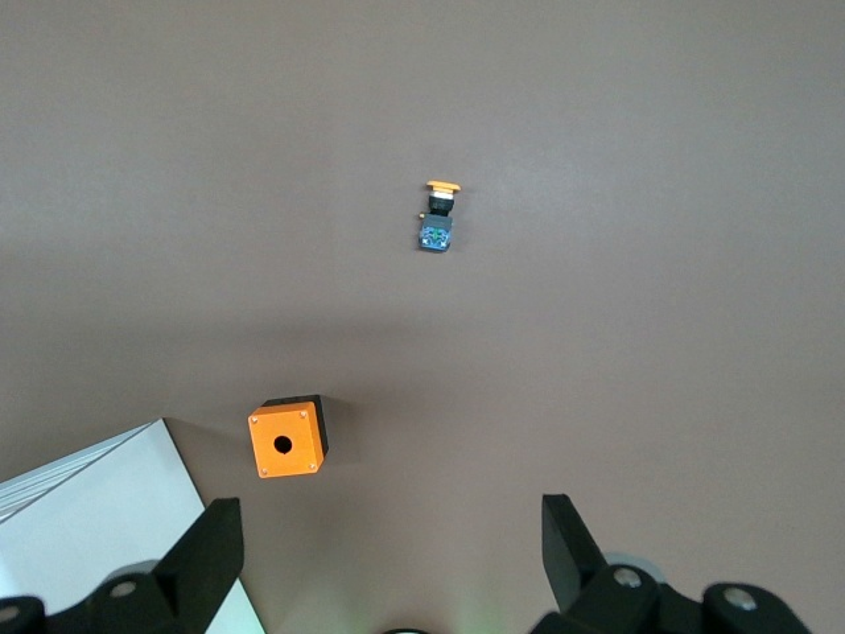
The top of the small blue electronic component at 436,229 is 2.8 cm above the table.
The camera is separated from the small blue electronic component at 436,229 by 58.5 cm.
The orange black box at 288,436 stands 6.1 cm high.
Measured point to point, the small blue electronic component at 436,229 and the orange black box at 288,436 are 29.5 cm apart.
